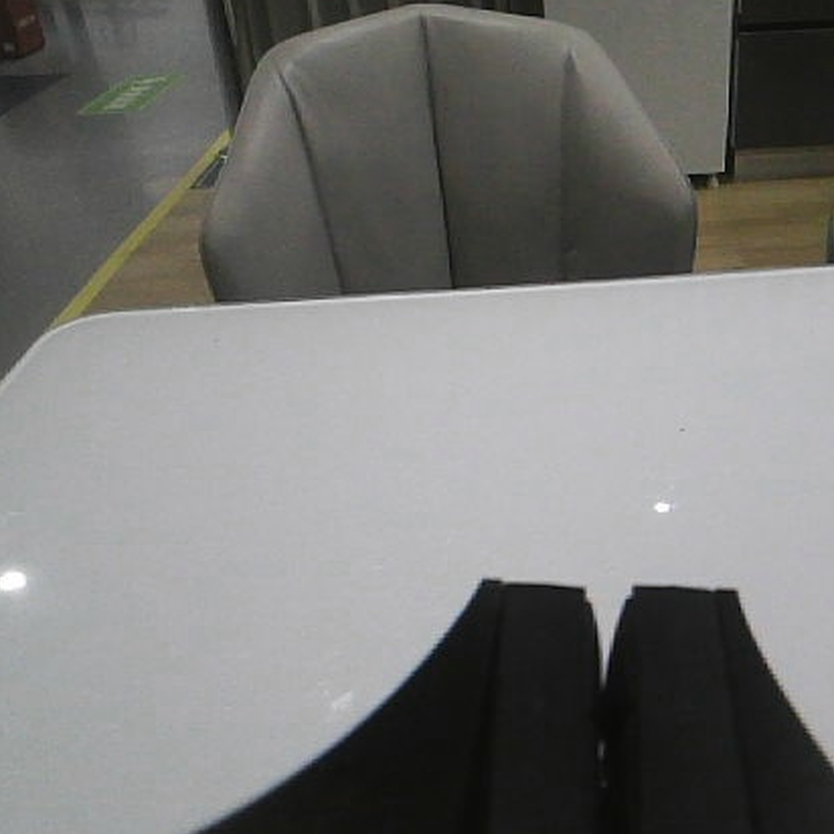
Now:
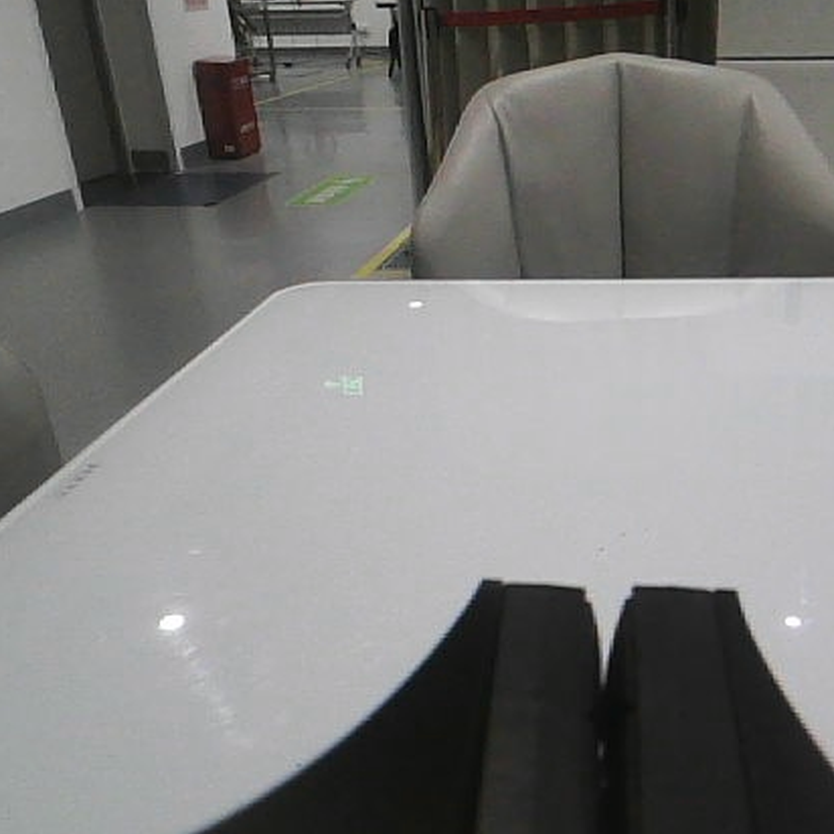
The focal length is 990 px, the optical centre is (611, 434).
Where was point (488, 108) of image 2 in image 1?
[277, 77]
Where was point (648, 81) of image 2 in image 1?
[457, 38]
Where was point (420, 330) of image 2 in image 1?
[214, 385]
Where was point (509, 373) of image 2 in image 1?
[317, 445]
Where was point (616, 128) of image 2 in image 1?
[426, 92]
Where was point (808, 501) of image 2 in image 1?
hidden
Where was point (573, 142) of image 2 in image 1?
[380, 112]
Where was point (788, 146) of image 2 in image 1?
[613, 110]
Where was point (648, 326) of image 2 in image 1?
[472, 361]
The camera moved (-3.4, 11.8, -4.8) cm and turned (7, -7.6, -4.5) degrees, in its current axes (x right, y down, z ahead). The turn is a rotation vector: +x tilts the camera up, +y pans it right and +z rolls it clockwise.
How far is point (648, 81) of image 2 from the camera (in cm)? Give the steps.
In image 1: (457, 38)
Lens distortion: small
Corrected for the turn = (457, 38) rotated by (-7, 7.6, 4.5) degrees = (618, 170)
Disparity in y = 170 - 81 = 89 px
Pixels from centre = 170 - 434 = -264 px
Depth = (focal length * move down - pixels from centre * move ahead) / disparity = (990 * 11.8 - (-264) * (-4.8)) / 89 = (11682 - 1267.2) / 89 = 10414.8 / 89 = 117.0 cm
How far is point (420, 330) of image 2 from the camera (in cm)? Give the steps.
In image 1: (214, 385)
Lens distortion: small
Corrected for the turn = (214, 385) rotated by (-7, 7.6, 4.5) degrees = (360, 481)
Disparity in y = 481 - 330 = 151 px
Pixels from centre = 481 - 434 = 47 px
Depth = (focal length * move down - pixels from centre * move ahead) / disparity = (990 * 11.8 - 47 * (-4.8)) / 151 = (11682 - (-225.6)) / 151 = 11907.6 / 151 = 78.9 cm
